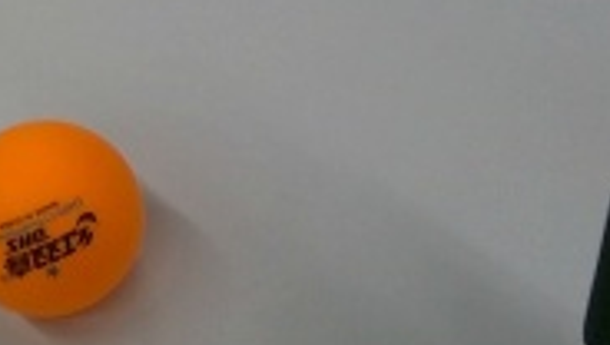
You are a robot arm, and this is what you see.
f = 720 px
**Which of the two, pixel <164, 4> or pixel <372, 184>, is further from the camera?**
That's pixel <164, 4>.

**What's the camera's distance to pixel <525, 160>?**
Approximately 188 mm.

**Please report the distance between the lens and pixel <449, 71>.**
206 mm from the camera.

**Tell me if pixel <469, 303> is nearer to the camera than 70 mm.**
no

